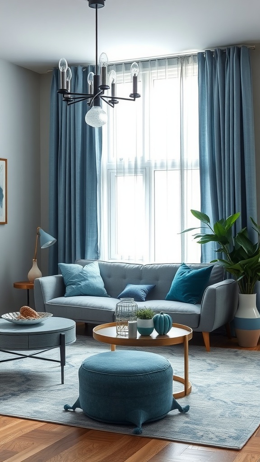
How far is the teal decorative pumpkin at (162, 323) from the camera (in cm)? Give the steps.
Opposite edges: (162, 312), (162, 335)
Physical size ≈ 15.2 cm
Size in the image = 335 − 312 = 23 px
Focal length ≈ 530 px
Depth = focal length × physical size / size in the image = 530 × 15.2 / 23 = 350.3 cm
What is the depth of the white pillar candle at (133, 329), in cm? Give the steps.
Opposite edges: (132, 320), (133, 338)
Physical size ≈ 11.9 cm
Size in the image = √((133 − 132)² + (338 − 320)²) = 18 px
Depth = focal length × physical size / size in the image = 530 × 11.9 / 18 = 350.4 cm
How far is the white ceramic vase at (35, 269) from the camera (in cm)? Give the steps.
Opposite edges: (33, 259), (33, 282)
Physical size ≈ 26.3 cm
Size in the image = 282 − 259 = 23 px
Depth = focal length × physical size / size in the image = 530 × 26.3 / 23 = 606.0 cm
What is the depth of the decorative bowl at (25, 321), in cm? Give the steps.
Opposite edges: (1, 315), (52, 316)
Physical size ≈ 38.2 cm
Size in the image = √((52 − 1)² + (316 − 315)²) = 51 px
Depth = focal length × physical size / size in the image = 530 × 38.2 / 51 = 397.0 cm
